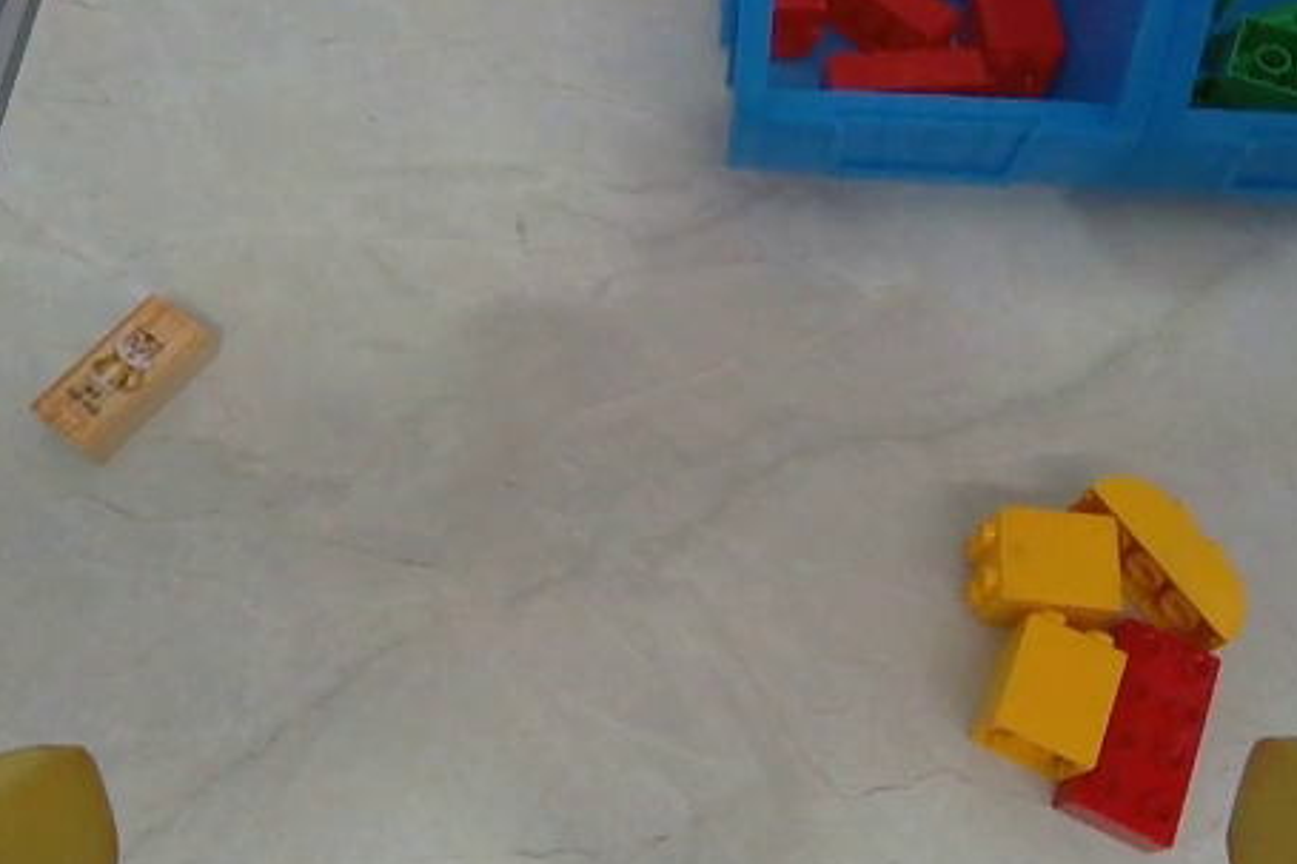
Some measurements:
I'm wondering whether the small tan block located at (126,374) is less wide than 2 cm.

No.

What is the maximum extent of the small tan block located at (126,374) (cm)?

It's about 6.3 cm long.

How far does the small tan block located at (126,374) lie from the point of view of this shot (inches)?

I'd estimate 15.8 in.

